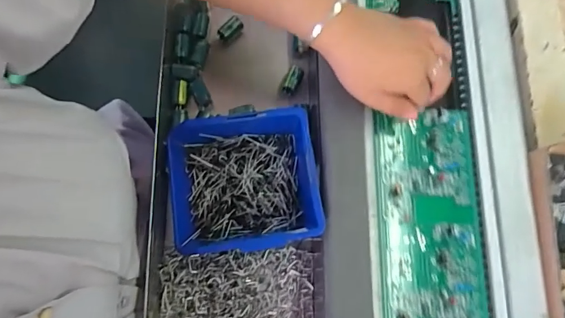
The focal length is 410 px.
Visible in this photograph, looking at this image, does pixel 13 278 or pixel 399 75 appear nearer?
pixel 13 278

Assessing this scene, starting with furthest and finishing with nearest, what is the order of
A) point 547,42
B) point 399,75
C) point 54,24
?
point 547,42, point 399,75, point 54,24

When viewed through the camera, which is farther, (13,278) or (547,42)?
(547,42)

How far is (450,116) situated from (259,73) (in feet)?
0.702

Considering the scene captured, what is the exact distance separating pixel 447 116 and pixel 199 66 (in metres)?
0.258

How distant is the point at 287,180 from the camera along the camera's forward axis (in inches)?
15.69

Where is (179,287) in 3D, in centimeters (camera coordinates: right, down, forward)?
(-9.7, 12.0, 38.0)

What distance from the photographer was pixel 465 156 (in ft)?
1.295

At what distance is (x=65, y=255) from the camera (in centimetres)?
25.2

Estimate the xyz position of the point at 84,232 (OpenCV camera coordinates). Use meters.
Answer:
(-0.130, 0.048, 0.266)

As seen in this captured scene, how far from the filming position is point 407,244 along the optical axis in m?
0.370

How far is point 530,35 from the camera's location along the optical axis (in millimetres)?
438

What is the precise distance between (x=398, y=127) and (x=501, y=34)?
146 millimetres

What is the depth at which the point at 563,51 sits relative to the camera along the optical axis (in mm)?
432

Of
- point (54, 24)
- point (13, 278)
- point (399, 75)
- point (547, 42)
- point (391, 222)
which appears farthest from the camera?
point (547, 42)

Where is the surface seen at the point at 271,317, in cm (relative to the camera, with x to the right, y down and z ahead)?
(-1.1, 15.1, 38.8)

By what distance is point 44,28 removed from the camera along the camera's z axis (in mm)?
251

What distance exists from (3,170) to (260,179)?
0.699ft

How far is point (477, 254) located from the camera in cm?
37.2

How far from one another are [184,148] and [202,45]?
12.0 centimetres

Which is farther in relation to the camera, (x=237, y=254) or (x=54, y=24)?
(x=237, y=254)

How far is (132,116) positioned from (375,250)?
32.4 cm

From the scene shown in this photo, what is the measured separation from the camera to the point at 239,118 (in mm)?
369
